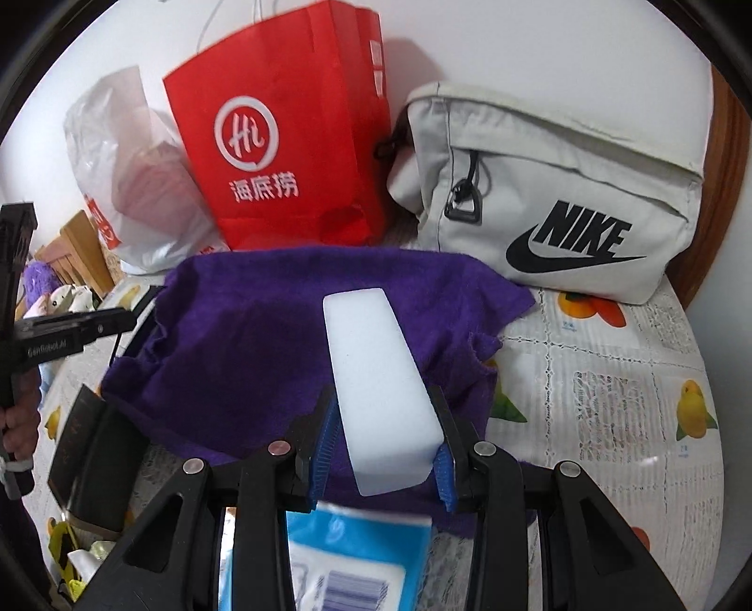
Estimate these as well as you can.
breadth of the white foam sponge block = 3 centimetres.
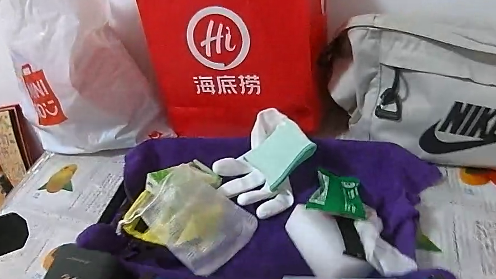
breadth of the pouch = 10 centimetres.
